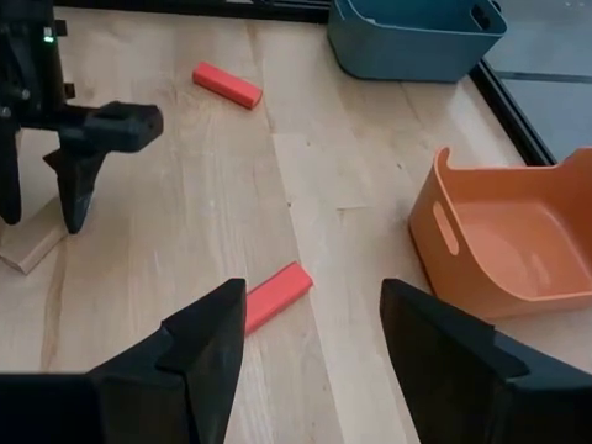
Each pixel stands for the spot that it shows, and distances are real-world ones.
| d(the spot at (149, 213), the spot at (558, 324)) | 15in |
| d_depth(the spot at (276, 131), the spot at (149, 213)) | 3in |
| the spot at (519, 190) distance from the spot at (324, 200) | 8in |
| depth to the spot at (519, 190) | 16in |
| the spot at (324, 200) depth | 15in |
